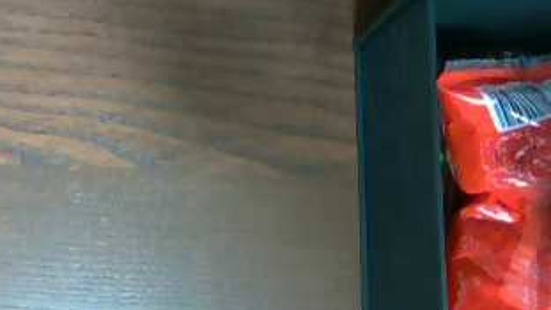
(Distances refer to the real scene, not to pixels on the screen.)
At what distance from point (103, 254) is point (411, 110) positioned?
0.16 m

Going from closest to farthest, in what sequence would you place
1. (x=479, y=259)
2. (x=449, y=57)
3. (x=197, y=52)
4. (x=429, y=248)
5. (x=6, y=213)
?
(x=429, y=248) → (x=479, y=259) → (x=6, y=213) → (x=197, y=52) → (x=449, y=57)

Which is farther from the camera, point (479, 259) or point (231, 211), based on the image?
point (231, 211)

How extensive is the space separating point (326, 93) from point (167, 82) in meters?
0.08

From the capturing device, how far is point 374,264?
0.28 meters

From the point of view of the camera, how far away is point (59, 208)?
0.28m

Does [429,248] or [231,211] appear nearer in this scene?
[429,248]

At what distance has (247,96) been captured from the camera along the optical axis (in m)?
0.30

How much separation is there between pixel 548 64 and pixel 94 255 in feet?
0.74

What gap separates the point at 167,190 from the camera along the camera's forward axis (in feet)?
0.95

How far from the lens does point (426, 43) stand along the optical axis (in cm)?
23.5

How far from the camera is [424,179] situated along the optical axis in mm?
232

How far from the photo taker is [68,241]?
0.28m

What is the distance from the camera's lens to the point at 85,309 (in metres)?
0.27

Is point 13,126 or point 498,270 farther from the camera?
point 13,126

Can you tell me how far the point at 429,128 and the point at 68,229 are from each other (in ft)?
0.57

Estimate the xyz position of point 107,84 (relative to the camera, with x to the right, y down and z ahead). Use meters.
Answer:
(-0.087, -0.036, 0.288)

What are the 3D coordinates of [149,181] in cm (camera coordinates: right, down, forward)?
(-6.4, 1.4, 28.7)

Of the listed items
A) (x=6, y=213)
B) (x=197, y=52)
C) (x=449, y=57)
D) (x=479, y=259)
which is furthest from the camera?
(x=449, y=57)

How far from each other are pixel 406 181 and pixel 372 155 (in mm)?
39

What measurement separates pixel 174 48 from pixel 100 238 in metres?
0.10

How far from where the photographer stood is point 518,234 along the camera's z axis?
24.3 centimetres

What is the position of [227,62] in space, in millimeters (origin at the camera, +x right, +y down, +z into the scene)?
(-26, -48, 301)
